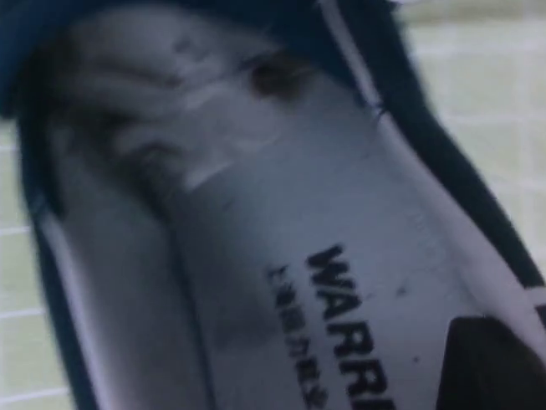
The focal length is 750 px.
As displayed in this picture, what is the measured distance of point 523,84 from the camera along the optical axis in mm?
434

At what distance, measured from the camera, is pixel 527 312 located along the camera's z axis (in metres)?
0.106

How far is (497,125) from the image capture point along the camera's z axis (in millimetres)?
431

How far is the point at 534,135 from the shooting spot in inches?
17.18

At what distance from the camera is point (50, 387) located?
1.191 feet

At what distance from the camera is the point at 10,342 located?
0.358 meters

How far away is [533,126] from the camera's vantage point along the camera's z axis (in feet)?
1.431

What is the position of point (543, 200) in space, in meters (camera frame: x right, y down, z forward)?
(0.151, -0.003, 0.438)

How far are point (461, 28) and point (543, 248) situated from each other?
132mm

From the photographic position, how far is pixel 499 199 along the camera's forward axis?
1.415ft

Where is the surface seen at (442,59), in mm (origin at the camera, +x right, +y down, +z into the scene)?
(93, -80, 422)

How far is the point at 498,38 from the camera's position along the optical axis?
430 millimetres

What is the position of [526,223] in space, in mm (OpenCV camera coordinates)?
(141, 10, 435)

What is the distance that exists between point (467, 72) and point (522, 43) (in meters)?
0.037
